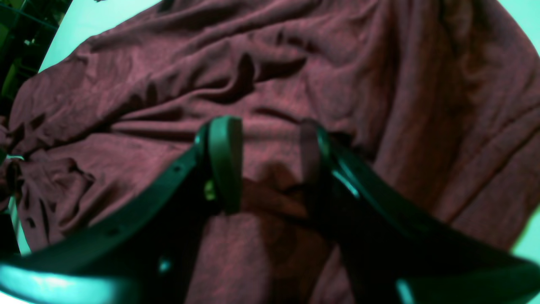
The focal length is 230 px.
Question: the depth at the surface at (x=94, y=293)?
Answer: ~4.1 cm

Question: At what distance from the camera does the surface at (x=343, y=179) appear?
Answer: ~7.6 cm

Question: Where along the depth axis is the surface at (x=417, y=225), counting from the camera?
Answer: ~5.5 cm

Question: the depth at the surface at (x=345, y=177)?
Answer: ~7.6 cm

Question: Checking: how far is the surface at (x=487, y=291) from my camera right now?
Answer: ~4.0 cm

Question: What is the depth value of the surface at (x=46, y=284)?
Answer: ~4.0 cm

Question: The surface at (x=503, y=284) is less than 3 cm from camera, true?
Answer: no

